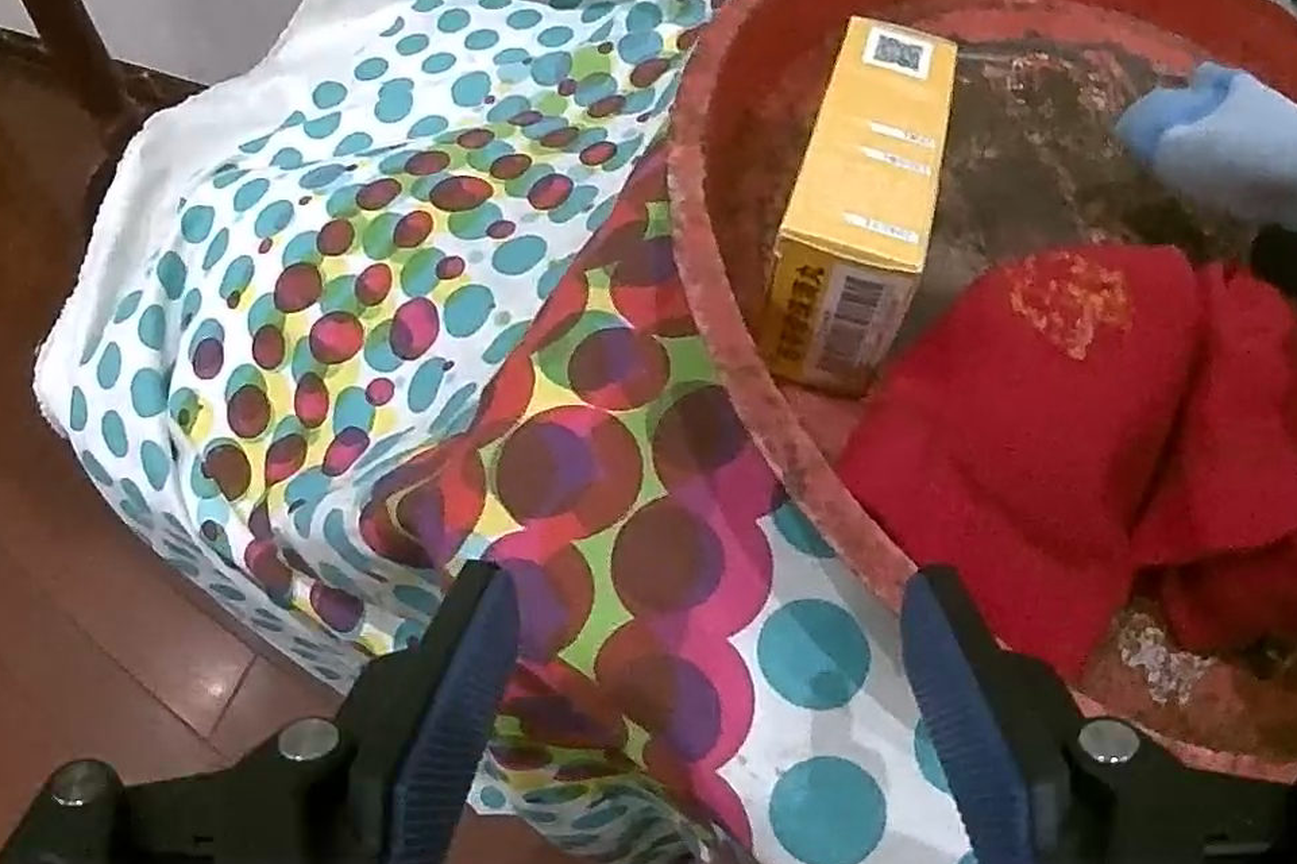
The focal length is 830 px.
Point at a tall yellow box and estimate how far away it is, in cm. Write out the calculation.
Pixel: (852, 247)
Edges: (795, 187), (930, 229)
Apparent size = √((930 − 795)² + (229 − 187)²) = 141 px
Actual size ≈ 2.9 cm
Depth = focal length × actual size ÷ apparent size = 830 × 2.9 ÷ 141 = 17.1 cm
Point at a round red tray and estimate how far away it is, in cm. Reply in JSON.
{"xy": [1061, 16], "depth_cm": 30.3}
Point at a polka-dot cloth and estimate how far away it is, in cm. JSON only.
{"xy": [371, 332], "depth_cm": 33.0}
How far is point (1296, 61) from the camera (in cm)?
27.6
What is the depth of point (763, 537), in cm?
18.2
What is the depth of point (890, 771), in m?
0.15
